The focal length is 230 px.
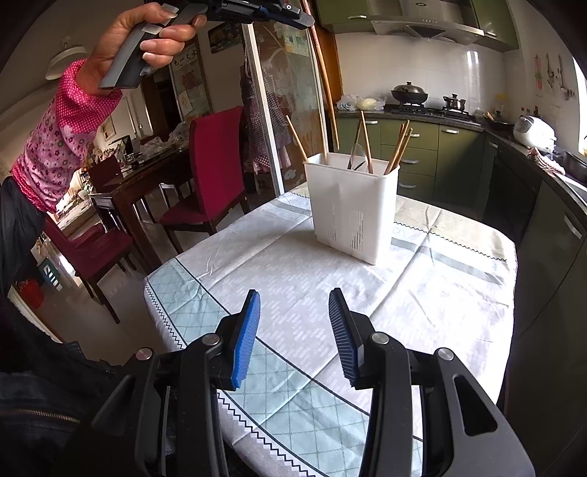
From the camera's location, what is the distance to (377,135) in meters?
1.544

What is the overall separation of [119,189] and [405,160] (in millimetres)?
2095

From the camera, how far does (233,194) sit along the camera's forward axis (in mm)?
1405

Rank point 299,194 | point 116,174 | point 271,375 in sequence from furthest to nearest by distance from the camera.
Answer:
point 116,174 > point 299,194 > point 271,375

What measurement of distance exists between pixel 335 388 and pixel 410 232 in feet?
1.071

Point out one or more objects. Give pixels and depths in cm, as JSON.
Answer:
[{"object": "pale patterned tablecloth", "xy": [330, 279], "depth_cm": 35.1}]

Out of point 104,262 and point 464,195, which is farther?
point 464,195

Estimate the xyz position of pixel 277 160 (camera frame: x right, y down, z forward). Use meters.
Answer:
(-0.070, -0.409, 1.080)

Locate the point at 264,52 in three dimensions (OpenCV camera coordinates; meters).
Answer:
(-0.133, -0.937, 0.819)

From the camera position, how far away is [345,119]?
1.565m

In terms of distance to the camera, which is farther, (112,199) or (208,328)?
(112,199)

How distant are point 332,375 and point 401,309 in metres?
0.133

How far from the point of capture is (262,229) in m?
0.500

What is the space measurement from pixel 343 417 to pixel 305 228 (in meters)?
0.366

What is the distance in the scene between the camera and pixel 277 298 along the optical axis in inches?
13.31

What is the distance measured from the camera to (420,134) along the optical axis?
1.363m

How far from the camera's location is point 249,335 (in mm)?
91

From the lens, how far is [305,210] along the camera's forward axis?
53.8 centimetres
